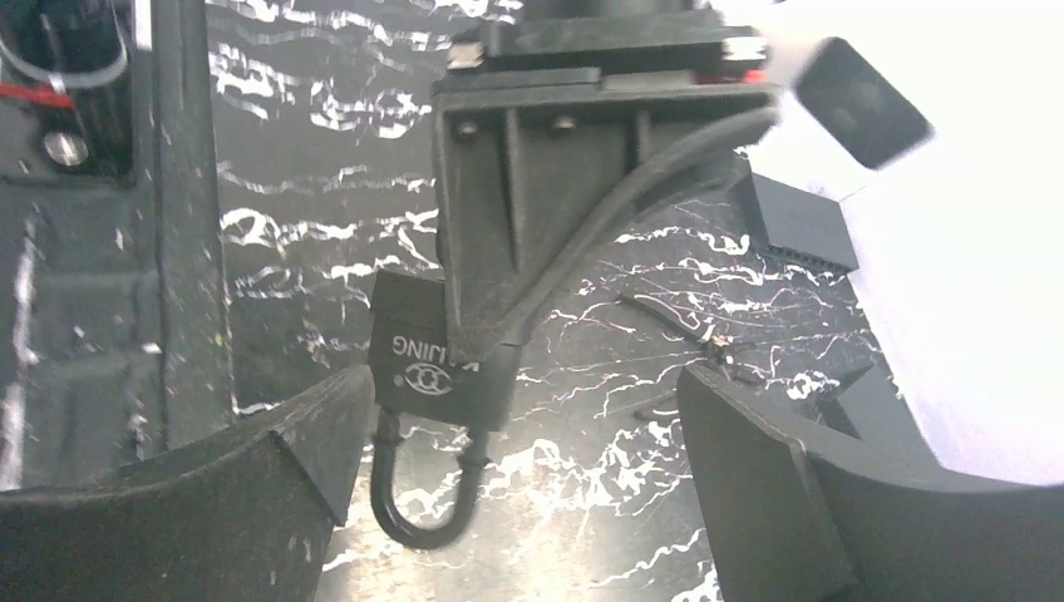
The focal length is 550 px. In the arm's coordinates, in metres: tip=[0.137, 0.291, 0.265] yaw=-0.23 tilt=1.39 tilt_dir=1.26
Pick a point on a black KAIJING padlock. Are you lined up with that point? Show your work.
Black KAIJING padlock: pixel (452, 394)
Going straight down, the gripper lands at: (472, 419)
Gap right in the image ≈ -0.007 m
Gap up in the image ≈ 0.008 m
Image right, in the arm's axes = (cos(yaw), sin(yaw)) = (cos(-0.23), sin(-0.23)) = (0.974, -0.228)
Image up, in the arm's axes = (-sin(yaw), cos(yaw)) = (0.228, 0.974)
Move = gap right * image right + gap up * image up = -0.007 * (0.974, -0.228) + 0.008 * (0.228, 0.974) = (-0.005, 0.009) m
Goal = tip + move = (0.137, 0.291) + (-0.005, 0.009) = (0.132, 0.300) m
Distance to move = sqrt((-0.005)^2 + 0.009^2) = 0.010 m
Lined up (within 0.02 m)? 0.010 < 0.02, so yes
